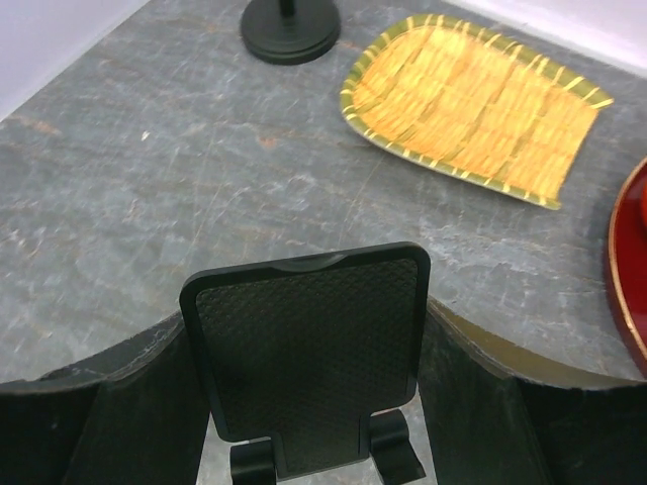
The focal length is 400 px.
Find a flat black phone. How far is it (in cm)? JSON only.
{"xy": [308, 344], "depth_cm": 11.6}
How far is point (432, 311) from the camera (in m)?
0.119
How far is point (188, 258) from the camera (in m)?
0.338
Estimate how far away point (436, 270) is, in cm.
31.9
